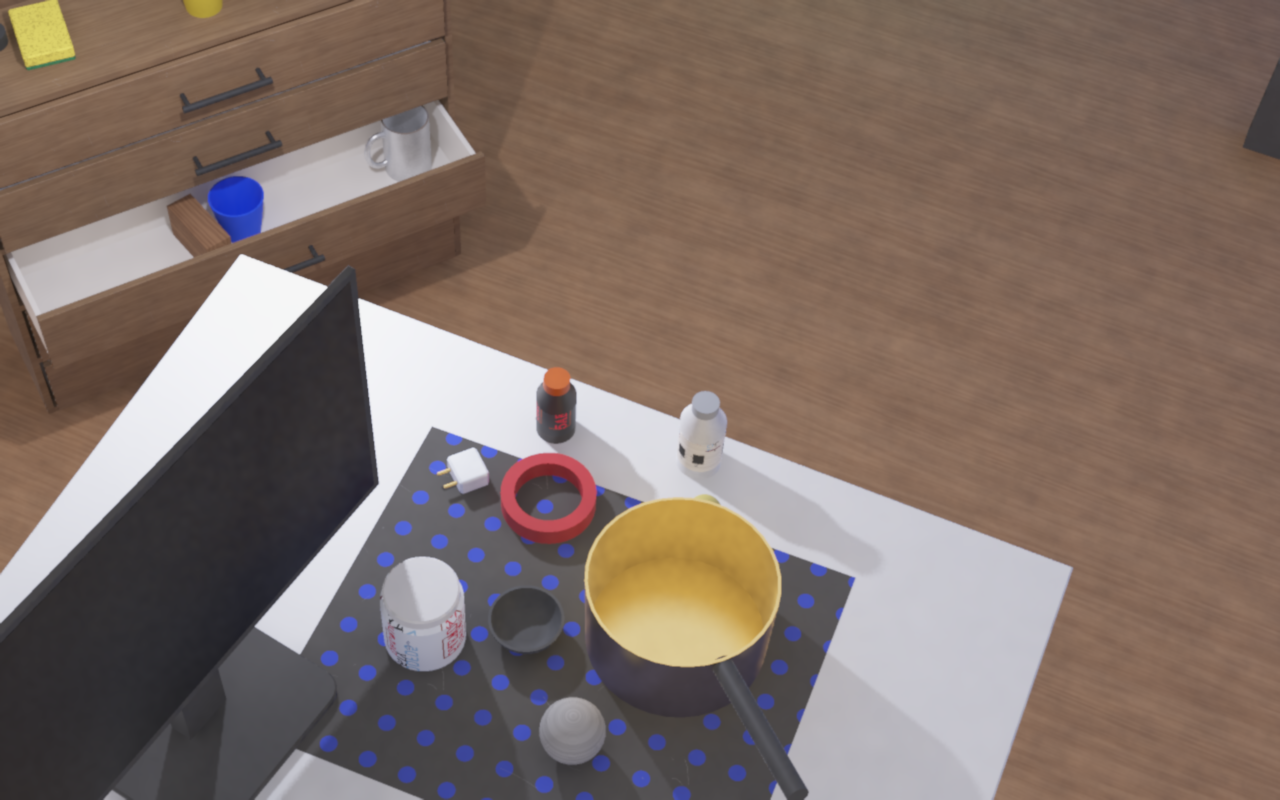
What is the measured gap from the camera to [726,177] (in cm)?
356.8

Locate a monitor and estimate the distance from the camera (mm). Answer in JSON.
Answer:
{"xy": [196, 591], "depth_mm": 1735}

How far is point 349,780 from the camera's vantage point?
1895 millimetres

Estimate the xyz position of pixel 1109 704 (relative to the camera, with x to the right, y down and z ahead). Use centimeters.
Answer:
(73.0, 47.4, 294.1)

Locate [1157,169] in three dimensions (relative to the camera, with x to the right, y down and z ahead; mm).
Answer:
(994, -443, 3634)

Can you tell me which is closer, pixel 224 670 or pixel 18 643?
pixel 18 643

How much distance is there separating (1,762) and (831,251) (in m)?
2.173

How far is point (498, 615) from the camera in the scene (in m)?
2.000

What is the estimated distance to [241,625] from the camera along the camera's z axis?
1.855 meters

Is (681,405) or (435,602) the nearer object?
(435,602)

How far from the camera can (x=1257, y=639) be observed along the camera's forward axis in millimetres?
3023

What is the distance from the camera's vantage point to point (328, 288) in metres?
1.696

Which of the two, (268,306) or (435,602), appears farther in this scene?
(268,306)

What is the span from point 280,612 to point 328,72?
1.162 metres

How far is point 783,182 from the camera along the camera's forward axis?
356.7 centimetres

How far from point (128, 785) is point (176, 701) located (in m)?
0.129

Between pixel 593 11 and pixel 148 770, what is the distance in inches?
90.30

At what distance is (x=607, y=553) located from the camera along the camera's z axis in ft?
6.525
